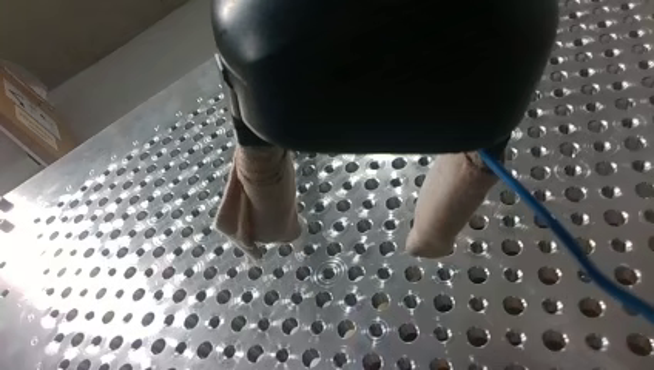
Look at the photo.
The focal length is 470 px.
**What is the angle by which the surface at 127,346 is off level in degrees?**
0°

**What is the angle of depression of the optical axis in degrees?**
45°

